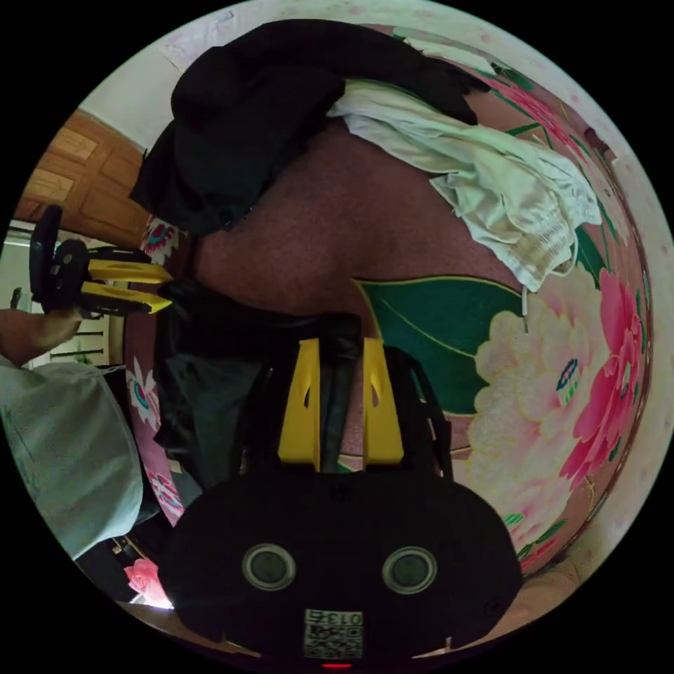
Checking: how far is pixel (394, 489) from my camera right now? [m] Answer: 0.045 meters.
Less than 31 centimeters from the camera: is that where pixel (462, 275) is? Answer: Yes.
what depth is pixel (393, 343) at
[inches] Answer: 7.1 inches.
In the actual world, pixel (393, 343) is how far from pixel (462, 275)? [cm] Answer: 10.4 centimeters.
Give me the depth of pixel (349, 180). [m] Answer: 0.176 meters.
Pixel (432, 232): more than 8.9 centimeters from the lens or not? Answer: Yes.
